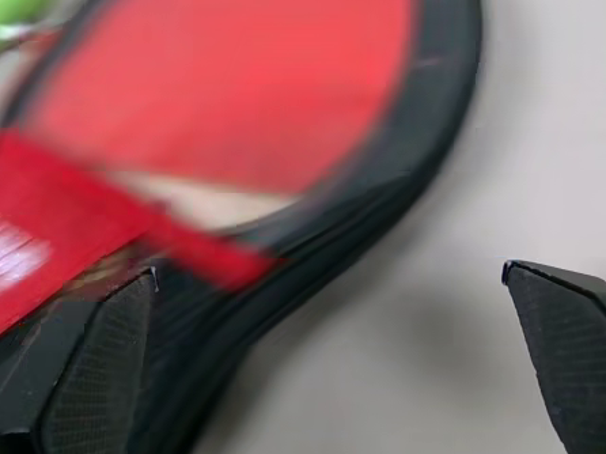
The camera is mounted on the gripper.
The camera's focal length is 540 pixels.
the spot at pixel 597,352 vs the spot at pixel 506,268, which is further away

The spot at pixel 506,268.

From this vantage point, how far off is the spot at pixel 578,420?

Approximately 82 mm.

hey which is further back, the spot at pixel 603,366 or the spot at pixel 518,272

The spot at pixel 518,272.

